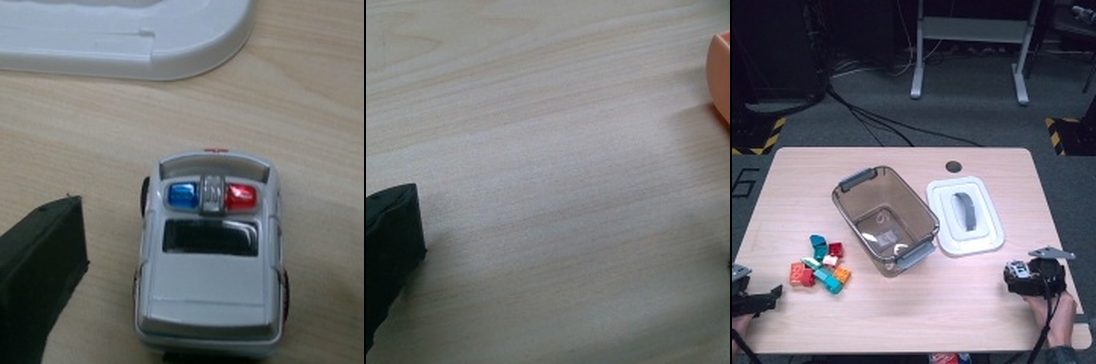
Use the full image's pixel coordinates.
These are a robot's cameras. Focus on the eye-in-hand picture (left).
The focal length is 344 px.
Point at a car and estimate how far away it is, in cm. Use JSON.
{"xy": [210, 260], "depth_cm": 9.0}
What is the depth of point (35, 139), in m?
0.136
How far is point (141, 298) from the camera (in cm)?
8.8
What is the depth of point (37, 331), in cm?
6.7
